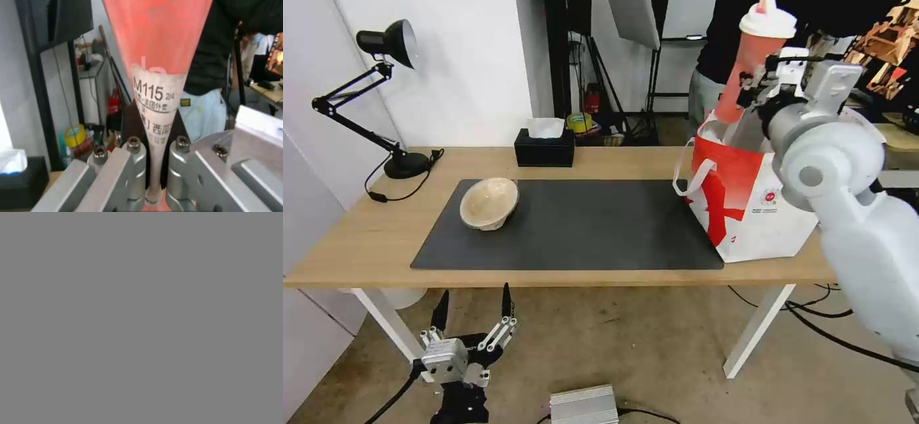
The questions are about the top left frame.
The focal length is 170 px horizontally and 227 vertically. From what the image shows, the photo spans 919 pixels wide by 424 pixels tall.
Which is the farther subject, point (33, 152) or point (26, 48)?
point (33, 152)

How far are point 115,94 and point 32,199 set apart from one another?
2318 millimetres

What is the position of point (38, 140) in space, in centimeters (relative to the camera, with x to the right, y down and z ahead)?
(-53.6, 13.2, 84.0)

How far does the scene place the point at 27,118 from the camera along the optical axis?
760 millimetres

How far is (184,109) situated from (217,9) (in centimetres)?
37.2

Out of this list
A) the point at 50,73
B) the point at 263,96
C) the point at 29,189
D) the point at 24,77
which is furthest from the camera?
the point at 263,96

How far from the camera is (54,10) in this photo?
0.743 meters

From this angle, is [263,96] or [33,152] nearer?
[33,152]

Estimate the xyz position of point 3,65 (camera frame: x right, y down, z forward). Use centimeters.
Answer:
(-54.9, -11.9, 62.6)

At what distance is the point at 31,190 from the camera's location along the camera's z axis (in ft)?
1.808

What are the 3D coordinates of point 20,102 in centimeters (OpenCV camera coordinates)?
(-54.2, -1.1, 71.6)

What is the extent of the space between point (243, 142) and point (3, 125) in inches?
31.70

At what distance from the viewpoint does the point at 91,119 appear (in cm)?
186.7

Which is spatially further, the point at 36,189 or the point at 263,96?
the point at 263,96

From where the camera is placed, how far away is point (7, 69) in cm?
64.5

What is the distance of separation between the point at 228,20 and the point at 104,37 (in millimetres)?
1991

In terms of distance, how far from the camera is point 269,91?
4.241 ft

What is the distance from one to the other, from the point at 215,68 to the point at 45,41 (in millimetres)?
759

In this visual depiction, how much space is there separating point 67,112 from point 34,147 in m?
0.373

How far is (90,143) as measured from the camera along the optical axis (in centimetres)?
100.8

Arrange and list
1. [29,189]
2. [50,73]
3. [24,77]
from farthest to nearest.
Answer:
[50,73], [24,77], [29,189]

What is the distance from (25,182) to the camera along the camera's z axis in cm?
53.9

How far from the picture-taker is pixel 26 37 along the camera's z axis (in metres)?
0.654
